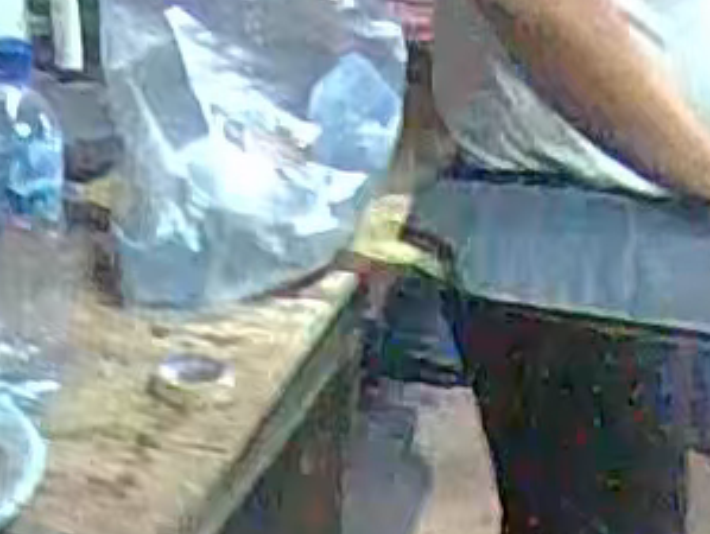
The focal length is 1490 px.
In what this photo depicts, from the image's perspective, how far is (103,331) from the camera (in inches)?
38.56

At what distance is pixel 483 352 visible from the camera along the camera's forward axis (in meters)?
1.349

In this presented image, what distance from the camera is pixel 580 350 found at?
1397 millimetres

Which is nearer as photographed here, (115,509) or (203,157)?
(115,509)

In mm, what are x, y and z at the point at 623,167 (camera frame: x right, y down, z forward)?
(244, -91, 1375)

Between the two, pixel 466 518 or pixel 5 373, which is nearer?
pixel 5 373

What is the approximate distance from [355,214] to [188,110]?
0.520ft

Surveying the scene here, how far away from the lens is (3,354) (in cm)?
92.0

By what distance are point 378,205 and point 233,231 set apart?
0.132 m

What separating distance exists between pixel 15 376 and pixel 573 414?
2.409ft

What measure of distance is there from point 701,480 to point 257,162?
1.492m

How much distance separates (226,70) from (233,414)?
0.819 feet

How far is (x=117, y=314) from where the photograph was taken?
3.245ft

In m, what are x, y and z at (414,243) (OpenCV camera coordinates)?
(0.046, -0.018, 1.168)

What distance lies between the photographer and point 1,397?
872 mm

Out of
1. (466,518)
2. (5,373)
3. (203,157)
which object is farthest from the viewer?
(466,518)

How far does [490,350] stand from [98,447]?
54.7 cm

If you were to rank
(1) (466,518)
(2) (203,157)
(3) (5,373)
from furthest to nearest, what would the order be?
(1) (466,518) → (2) (203,157) → (3) (5,373)

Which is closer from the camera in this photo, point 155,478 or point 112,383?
point 155,478

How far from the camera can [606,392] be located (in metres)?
1.478

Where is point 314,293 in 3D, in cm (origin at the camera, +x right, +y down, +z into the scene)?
(-3.0, 1.9, 109.1)

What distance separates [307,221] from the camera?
106.1 centimetres

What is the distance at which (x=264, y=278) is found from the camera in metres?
1.056
